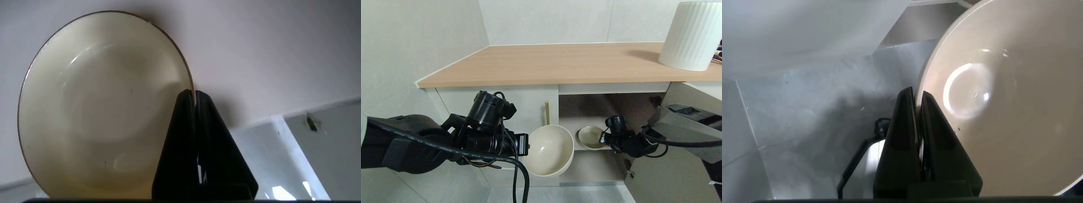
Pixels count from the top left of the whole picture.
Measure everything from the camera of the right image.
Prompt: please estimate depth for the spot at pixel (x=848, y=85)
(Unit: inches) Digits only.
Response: 26.1

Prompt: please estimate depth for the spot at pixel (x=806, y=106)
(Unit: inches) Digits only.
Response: 24.6

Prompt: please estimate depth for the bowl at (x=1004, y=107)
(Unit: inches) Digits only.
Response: 6.7

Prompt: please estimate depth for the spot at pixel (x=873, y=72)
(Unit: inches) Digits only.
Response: 27.1

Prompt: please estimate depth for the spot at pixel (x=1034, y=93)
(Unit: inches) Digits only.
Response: 6.3

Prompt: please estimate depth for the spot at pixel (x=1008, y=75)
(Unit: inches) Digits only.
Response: 6.5

